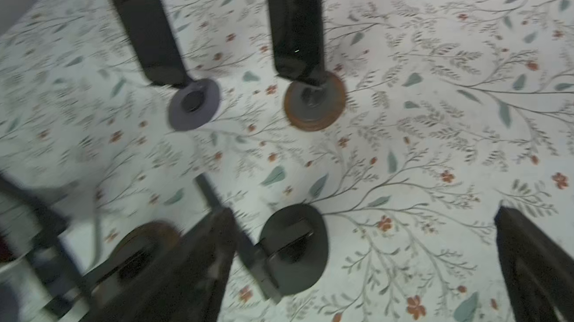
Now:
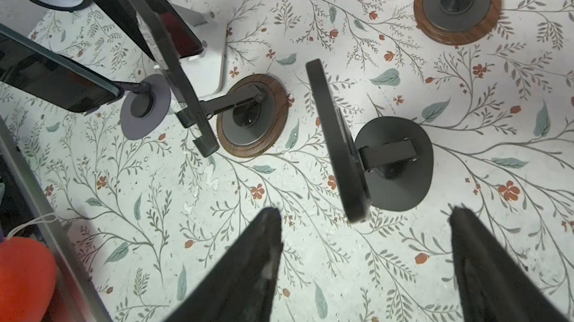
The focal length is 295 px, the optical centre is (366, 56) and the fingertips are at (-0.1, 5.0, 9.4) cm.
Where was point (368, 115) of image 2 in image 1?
[264, 215]
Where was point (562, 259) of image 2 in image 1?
[429, 255]
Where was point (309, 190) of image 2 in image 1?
[222, 318]
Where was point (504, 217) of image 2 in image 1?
[386, 245]
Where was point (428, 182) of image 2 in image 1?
[326, 248]
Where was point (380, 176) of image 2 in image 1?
[286, 264]
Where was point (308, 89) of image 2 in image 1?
[204, 214]
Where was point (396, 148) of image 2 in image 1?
[292, 231]
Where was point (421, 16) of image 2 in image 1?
[291, 116]
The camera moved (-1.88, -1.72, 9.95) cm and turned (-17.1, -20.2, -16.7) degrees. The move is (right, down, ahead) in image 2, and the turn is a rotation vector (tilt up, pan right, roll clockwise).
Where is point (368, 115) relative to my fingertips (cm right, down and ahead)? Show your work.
In image 1: (264, 215)
Lens distortion: small, but non-square pixels can throw off triangulation
Depth: about 31.4 cm
Right of the camera: about 0.2 cm
Down from the camera: about 5.9 cm
From the fingertips = (right, down, depth) - fingertips = (0.2, 5.9, 31.4) - (-0.1, 5.0, 9.4) = (0.3, 0.9, 22.0) cm
Between the fingers? no
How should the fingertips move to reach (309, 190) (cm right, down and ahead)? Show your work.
In image 1: (222, 318)
Lens distortion: small, but non-square pixels can throw off triangulation
Depth: about 30.2 cm
Right of the camera: about -5.8 cm
Down from the camera: about 12.9 cm
From the fingertips = (right, down, depth) - fingertips = (-5.8, 12.9, 30.2) - (-0.1, 5.0, 9.4) = (-5.7, 7.9, 20.8) cm
Between the fingers? no
